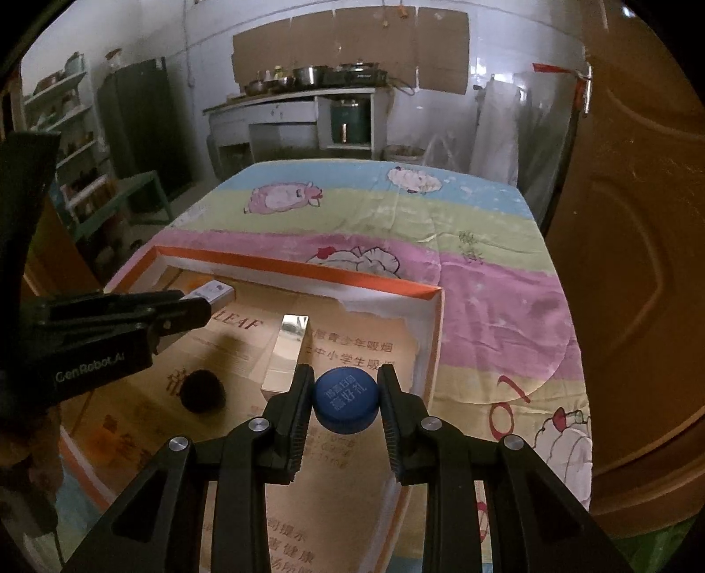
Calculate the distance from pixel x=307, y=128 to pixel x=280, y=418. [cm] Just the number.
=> 193.8
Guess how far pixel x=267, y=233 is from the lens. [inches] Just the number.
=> 11.7
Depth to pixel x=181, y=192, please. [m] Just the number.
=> 2.172
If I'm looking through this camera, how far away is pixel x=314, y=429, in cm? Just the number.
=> 14.6
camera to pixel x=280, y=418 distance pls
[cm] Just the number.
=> 8.2
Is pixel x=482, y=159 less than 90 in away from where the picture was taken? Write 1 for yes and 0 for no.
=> 1
